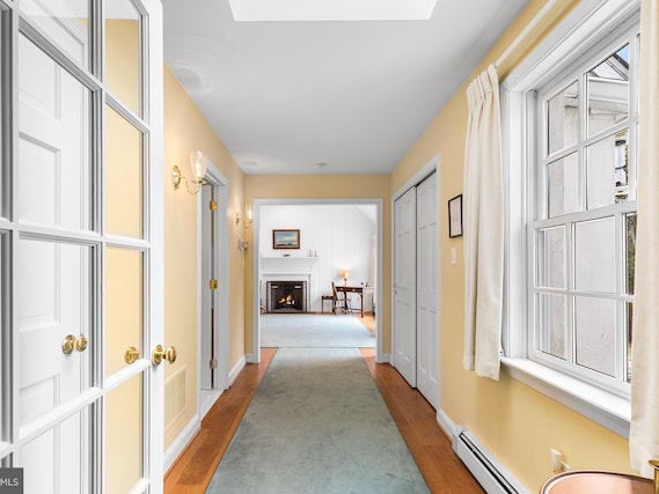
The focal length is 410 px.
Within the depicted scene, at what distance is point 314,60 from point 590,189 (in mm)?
1494

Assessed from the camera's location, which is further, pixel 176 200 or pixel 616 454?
pixel 176 200

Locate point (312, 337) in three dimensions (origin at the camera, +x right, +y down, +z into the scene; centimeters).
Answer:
(-29, 148, 668)

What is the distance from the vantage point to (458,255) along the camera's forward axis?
2753mm

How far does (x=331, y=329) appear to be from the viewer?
7.48m

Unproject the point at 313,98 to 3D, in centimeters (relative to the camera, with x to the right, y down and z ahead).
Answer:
(-11, -101, 279)

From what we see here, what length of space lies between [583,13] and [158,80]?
1451 millimetres

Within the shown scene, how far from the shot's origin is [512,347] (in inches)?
80.7

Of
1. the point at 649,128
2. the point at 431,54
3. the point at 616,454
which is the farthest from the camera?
the point at 431,54

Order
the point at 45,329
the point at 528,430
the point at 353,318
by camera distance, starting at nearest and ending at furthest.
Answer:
the point at 45,329, the point at 528,430, the point at 353,318

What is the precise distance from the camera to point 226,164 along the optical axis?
3967 mm

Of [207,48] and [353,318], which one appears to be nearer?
[207,48]

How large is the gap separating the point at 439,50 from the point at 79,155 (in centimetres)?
192

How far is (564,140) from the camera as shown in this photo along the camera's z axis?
1.83 m

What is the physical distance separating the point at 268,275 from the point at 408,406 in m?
6.86

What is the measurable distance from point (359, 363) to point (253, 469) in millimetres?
2694

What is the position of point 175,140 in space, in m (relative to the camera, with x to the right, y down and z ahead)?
(-0.96, -0.66, 2.50)

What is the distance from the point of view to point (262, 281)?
32.7ft

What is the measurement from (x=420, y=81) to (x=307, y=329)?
561cm

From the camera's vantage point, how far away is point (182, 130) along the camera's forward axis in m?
2.61

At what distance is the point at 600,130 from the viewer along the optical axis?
5.23 ft

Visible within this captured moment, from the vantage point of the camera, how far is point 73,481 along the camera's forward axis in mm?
824

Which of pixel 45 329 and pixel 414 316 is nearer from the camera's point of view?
pixel 45 329
